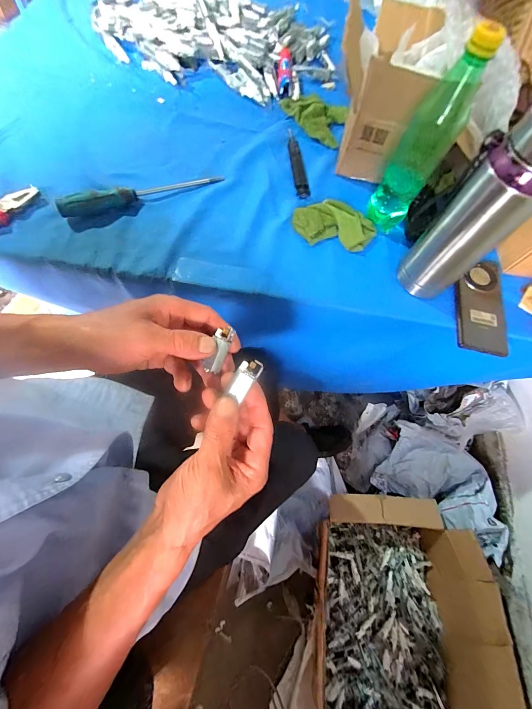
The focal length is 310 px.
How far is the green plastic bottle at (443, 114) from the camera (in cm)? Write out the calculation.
Edge pixels: (494, 22), (376, 230)
Actual size across the view ~ 31.7 cm
Apparent size = sqrt((494 - 376)**2 + (230 - 22)**2) = 239 px
Depth = focal length * actual size / apparent size = 310 * 31.7 / 239 = 41.1 cm
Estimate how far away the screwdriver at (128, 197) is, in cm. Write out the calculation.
Edge pixels: (55, 201), (219, 182)
Actual size across the view ~ 24.7 cm
Apparent size = sqrt((219 - 55)**2 + (201 - 182)**2) = 165 px
Depth = focal length * actual size / apparent size = 310 * 24.7 / 165 = 46.4 cm
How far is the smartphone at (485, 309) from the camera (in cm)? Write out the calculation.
Edge pixels: (486, 261), (494, 356)
Actual size across the view ~ 14.5 cm
Apparent size = sqrt((494 - 486)**2 + (356 - 261)**2) = 95 px
Depth = focal length * actual size / apparent size = 310 * 14.5 / 95 = 47.3 cm
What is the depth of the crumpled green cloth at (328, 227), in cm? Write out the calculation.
Edge pixels: (291, 217), (376, 232)
Actual size across the view ~ 13.7 cm
Apparent size = sqrt((376 - 291)**2 + (232 - 217)**2) = 86 px
Depth = focal length * actual size / apparent size = 310 * 13.7 / 86 = 49.4 cm
